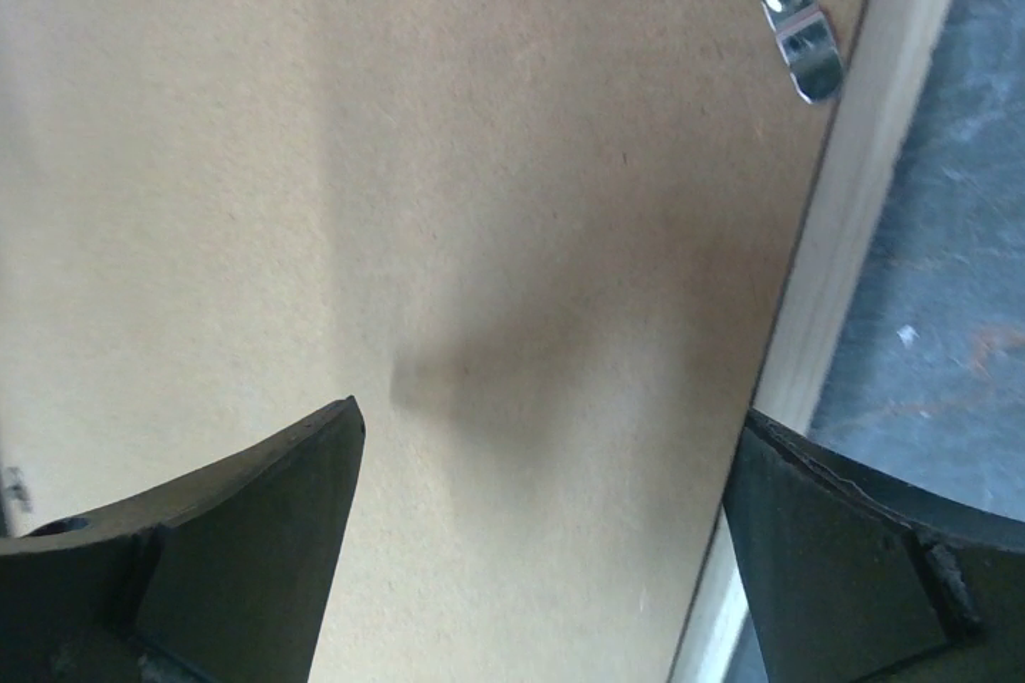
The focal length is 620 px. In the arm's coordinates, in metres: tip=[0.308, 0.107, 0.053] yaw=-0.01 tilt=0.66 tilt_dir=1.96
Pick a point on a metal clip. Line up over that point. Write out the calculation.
Metal clip: pixel (802, 27)
Spot straight below the gripper: (571, 367)
Gap right in the picture: about 0.055 m
Gap up in the picture: about 0.089 m
Picture right, in the arm's axes = (cos(yaw), sin(yaw)) = (cos(-0.01), sin(-0.01)) = (1.000, -0.010)
Picture up, in the arm's axes = (-sin(yaw), cos(yaw)) = (0.010, 1.000)
Move = gap right * picture right + gap up * picture up = 0.055 * (1.000, -0.010) + 0.089 * (0.010, 1.000) = (0.056, 0.088) m
New position = tip + move = (0.308, 0.107) + (0.056, 0.088) = (0.364, 0.195) m
Distance to move = sqrt(0.056^2 + 0.088^2) = 0.104 m
Lined up before moving (within 0.02 m)? 0.104 >= 0.02, so no
